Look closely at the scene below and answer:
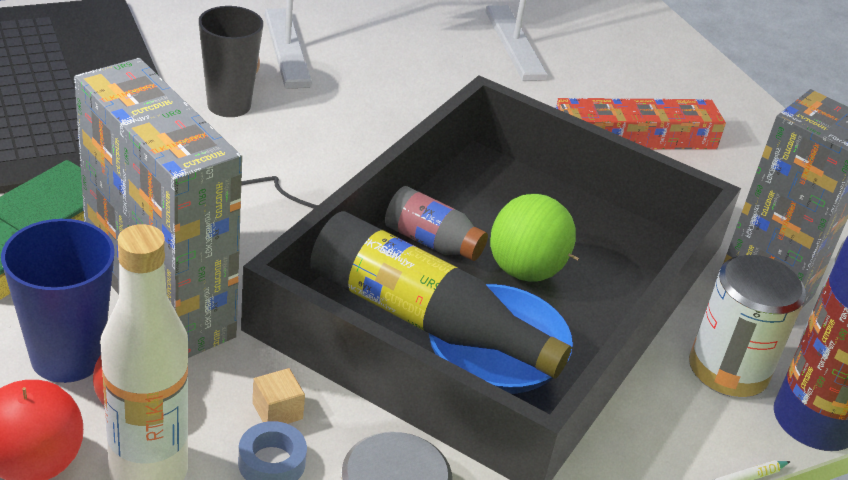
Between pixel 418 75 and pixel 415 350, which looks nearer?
pixel 415 350

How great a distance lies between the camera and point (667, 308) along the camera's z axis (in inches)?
44.73

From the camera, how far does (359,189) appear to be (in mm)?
1144

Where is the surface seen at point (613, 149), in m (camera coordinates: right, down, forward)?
(0.192, -0.092, 1.256)

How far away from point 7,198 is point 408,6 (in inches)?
24.35

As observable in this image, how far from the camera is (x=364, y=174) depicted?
3.800ft

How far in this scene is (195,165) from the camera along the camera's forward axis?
36.91 inches

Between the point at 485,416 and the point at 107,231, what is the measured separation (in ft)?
1.20

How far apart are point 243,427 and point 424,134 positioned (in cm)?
36.7

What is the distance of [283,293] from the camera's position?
3.377 ft

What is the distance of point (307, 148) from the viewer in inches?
51.43

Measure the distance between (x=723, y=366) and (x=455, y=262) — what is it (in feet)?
0.89

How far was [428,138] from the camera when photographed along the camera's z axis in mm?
1235

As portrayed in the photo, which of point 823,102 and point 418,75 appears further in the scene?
point 418,75

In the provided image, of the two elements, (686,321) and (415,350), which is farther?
(686,321)

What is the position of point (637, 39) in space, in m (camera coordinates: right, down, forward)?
(0.270, -0.254, 1.570)

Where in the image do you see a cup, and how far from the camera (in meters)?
(60,312), 0.954 meters

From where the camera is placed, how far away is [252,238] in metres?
1.18
